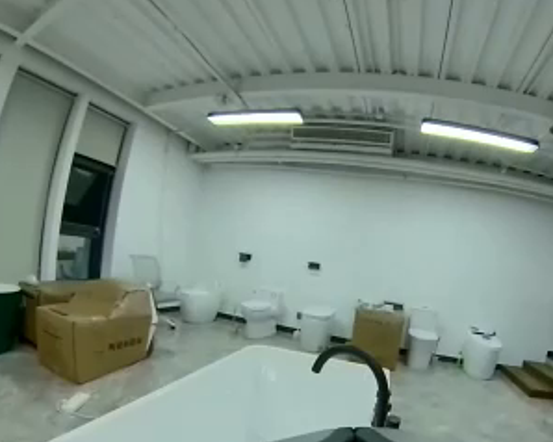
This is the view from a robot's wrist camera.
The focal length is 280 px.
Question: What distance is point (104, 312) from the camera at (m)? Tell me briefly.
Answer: From the lens, point (104, 312) is about 1.95 metres away.

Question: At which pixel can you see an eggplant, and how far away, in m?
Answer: This photo doesn't show any eggplant.

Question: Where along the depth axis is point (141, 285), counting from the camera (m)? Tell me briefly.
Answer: The distance between the lens and point (141, 285) is 2.41 metres.

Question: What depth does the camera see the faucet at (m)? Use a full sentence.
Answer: The photo places the faucet at a depth of 0.46 metres.

